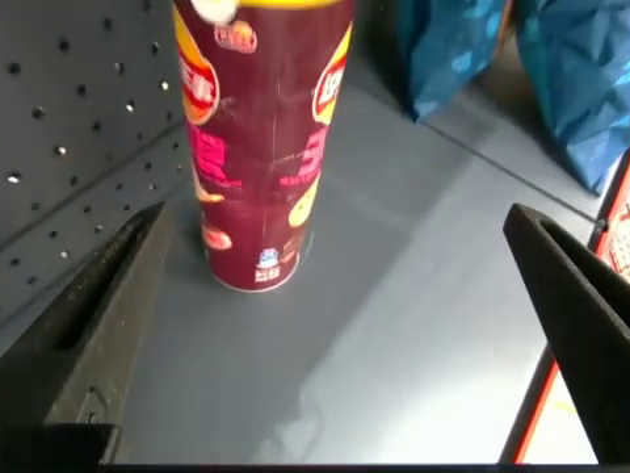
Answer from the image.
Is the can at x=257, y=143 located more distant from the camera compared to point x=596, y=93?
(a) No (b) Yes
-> a
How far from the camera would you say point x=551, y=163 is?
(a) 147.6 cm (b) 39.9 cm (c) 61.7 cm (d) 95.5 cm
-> b
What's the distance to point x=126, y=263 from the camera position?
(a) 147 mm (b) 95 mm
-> b
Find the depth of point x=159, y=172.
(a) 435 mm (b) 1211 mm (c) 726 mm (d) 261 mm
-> d
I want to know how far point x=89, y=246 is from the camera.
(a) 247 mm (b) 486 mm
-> a
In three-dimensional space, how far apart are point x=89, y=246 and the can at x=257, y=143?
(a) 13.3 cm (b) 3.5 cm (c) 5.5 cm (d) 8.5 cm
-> a
